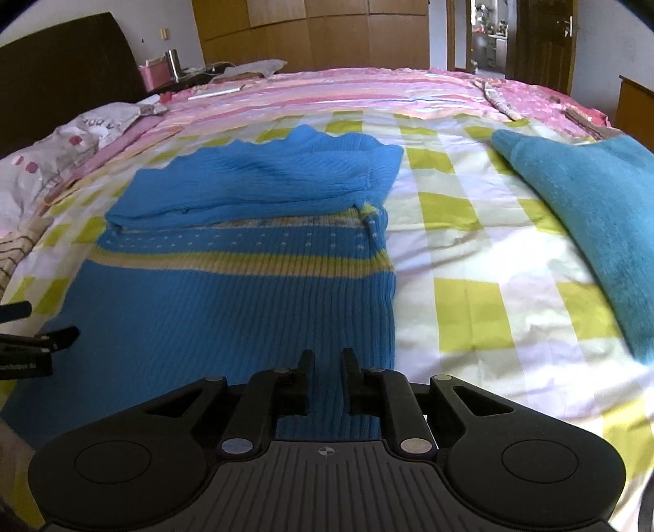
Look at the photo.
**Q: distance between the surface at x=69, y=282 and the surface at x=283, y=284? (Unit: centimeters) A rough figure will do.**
Approximately 28 centimeters.

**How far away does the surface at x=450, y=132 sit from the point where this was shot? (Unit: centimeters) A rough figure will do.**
Approximately 40 centimeters.

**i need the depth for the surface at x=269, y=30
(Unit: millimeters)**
Approximately 1603 millimeters.

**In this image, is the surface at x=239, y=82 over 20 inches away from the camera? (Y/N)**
Y.

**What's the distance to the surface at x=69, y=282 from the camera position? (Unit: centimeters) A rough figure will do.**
Approximately 27 centimeters.

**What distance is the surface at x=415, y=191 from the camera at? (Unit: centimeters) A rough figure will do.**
Approximately 29 centimeters.

